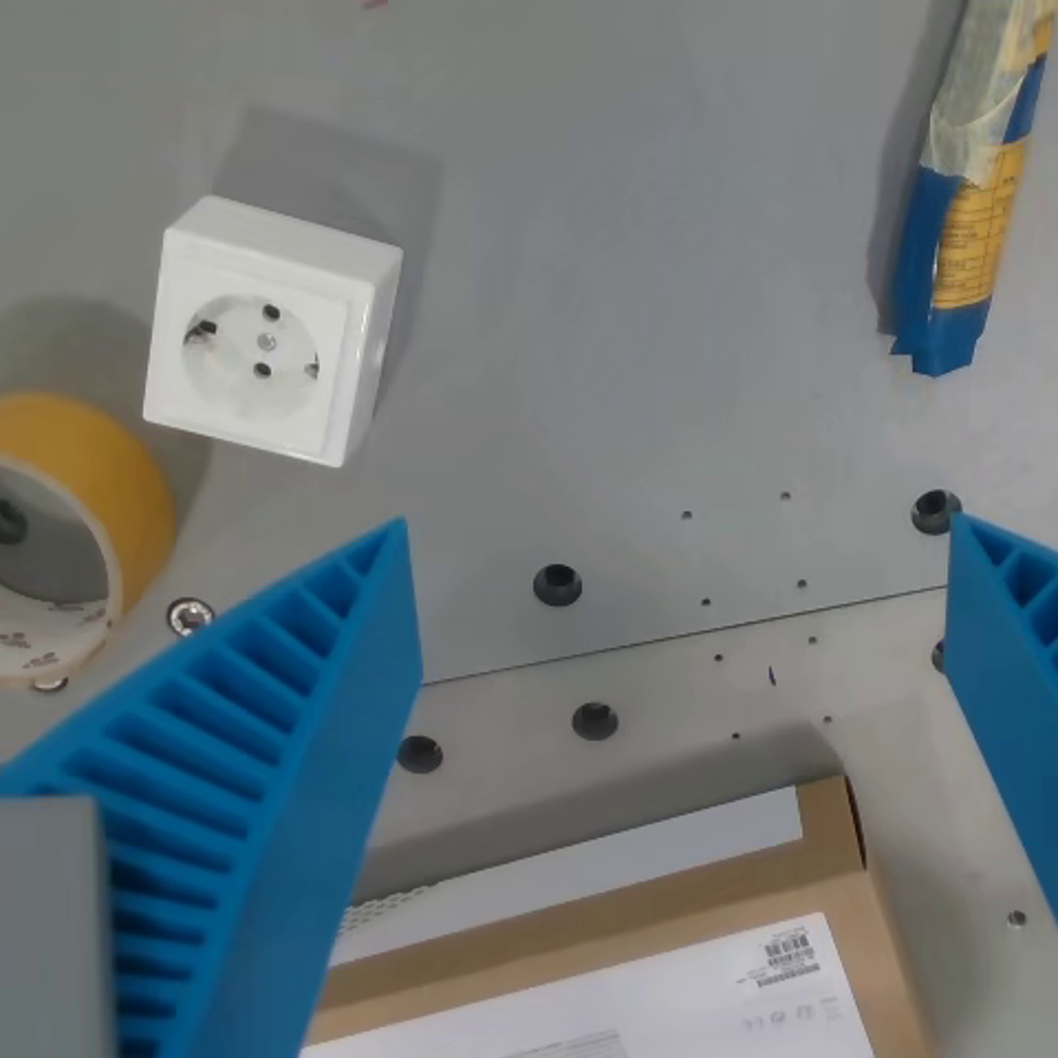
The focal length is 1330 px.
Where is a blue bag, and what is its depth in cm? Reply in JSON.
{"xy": [970, 186], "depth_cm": 39.6}
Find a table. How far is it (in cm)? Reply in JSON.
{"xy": [629, 265], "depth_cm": 44.1}
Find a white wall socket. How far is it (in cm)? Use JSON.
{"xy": [270, 325], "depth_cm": 41.3}
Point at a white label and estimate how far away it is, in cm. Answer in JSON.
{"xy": [704, 999], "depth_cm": 49.9}
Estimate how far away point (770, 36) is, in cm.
41.1
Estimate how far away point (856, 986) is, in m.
0.50
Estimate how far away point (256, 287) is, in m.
0.40
